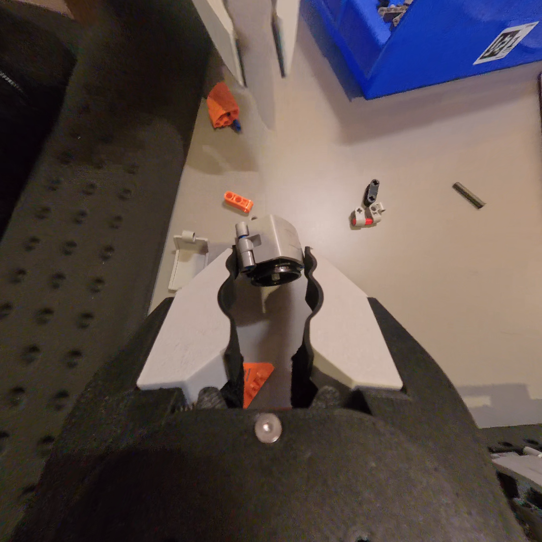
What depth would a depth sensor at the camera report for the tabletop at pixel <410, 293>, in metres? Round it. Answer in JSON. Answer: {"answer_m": 0.18}
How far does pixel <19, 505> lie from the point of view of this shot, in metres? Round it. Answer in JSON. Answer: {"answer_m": 0.11}
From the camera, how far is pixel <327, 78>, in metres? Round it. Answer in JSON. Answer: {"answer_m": 0.23}
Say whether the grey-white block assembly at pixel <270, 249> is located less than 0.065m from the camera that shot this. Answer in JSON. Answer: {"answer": false}
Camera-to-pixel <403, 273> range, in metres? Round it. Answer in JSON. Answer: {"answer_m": 0.19}
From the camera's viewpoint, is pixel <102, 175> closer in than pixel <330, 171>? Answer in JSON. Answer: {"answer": true}
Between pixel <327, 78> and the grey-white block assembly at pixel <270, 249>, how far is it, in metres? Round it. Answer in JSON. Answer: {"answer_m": 0.23}
